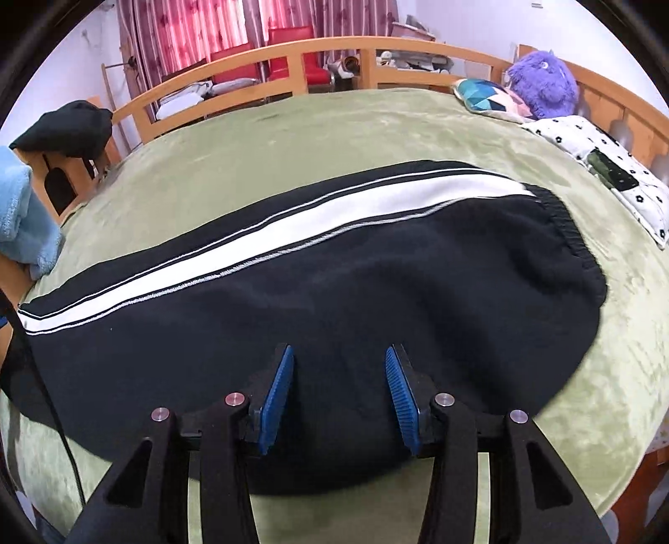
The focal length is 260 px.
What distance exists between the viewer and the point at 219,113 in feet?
2.472

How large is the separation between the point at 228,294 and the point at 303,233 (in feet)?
0.277

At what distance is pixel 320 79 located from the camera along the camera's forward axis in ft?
4.165

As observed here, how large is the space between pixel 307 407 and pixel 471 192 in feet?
0.747

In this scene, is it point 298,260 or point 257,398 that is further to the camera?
point 298,260

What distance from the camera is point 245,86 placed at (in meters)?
1.240

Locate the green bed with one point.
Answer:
[376,134]

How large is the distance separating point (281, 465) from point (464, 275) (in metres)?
0.167

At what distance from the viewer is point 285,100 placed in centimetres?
72.7

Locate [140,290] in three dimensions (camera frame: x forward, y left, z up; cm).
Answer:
(21.1, 20.9, -0.5)

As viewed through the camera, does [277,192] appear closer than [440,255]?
No

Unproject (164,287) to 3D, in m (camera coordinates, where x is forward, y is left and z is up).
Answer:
(0.210, 0.171, -0.002)

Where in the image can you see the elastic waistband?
[568, 234]

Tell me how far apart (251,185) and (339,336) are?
329mm

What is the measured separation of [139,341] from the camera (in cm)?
17.3

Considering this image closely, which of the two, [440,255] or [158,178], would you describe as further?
[158,178]

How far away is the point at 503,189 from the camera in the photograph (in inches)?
8.17

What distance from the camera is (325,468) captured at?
0.110 m

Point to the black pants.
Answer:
(334, 301)

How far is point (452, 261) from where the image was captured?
0.580 ft
